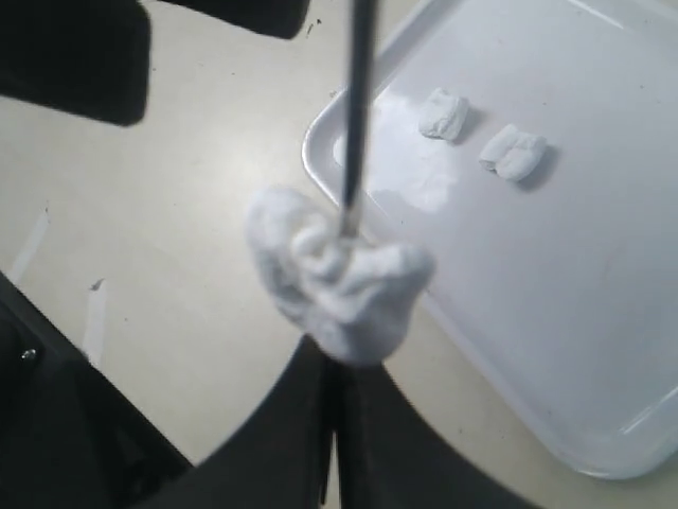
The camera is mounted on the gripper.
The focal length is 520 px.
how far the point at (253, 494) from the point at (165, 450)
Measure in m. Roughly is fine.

Around 0.33 m.

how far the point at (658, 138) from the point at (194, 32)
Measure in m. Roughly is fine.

Around 0.35 m.

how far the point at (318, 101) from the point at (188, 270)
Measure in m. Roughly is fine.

Around 0.15 m.

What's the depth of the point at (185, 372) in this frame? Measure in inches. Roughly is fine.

Its depth is about 14 in.

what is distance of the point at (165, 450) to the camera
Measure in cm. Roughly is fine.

Roughly 35 cm from the viewpoint.

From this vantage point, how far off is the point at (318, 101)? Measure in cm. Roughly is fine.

I'd say 36 cm.

